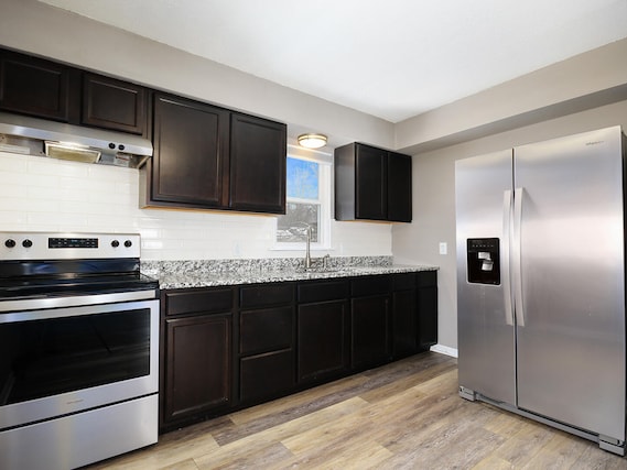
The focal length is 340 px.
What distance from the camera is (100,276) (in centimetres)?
221

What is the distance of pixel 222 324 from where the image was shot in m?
2.30

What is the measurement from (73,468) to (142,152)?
1.82 metres

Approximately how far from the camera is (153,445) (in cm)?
200

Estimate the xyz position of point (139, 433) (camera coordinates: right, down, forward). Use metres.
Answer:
(-1.00, 1.13, 1.91)

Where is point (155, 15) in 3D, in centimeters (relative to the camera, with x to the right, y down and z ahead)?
(-99, -137, 209)

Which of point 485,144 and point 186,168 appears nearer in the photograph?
point 186,168

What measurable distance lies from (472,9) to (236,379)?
2.80 meters

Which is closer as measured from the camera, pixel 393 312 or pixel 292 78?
pixel 292 78

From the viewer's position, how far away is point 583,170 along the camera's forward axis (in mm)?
2165

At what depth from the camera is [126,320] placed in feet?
6.23

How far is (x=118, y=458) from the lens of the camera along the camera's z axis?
1873 mm

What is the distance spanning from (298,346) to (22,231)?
2.02m

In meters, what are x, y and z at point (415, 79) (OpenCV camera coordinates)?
(0.87, -1.33, 2.96)

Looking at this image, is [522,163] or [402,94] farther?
[402,94]

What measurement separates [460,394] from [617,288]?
4.39 feet

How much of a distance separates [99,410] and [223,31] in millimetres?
2418

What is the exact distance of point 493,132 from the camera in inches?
135

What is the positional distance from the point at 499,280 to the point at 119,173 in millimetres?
2908

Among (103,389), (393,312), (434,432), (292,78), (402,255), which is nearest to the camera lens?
(103,389)

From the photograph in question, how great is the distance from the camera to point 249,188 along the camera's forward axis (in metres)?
2.82

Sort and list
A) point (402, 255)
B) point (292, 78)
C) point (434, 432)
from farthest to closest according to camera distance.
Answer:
point (402, 255), point (292, 78), point (434, 432)

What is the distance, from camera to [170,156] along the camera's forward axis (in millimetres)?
2421
